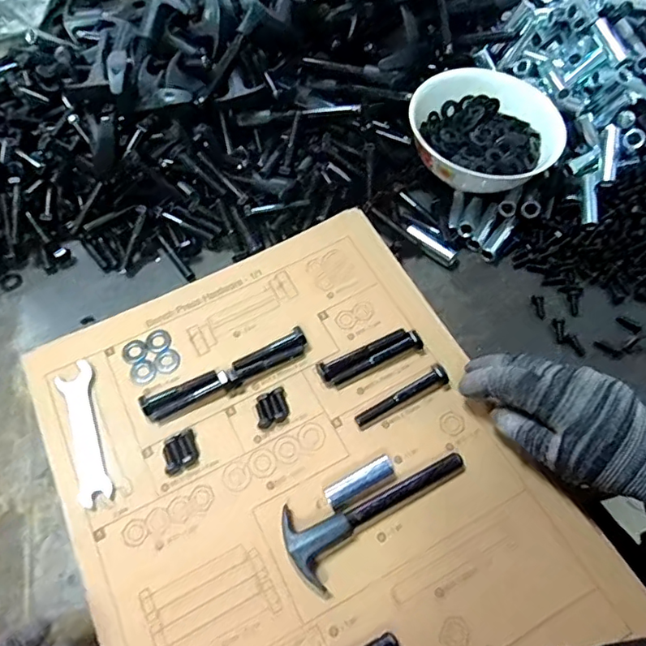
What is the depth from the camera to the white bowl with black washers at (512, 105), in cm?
48.7
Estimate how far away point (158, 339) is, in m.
0.424
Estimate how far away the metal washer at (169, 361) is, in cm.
41.7
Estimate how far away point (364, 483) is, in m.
0.354
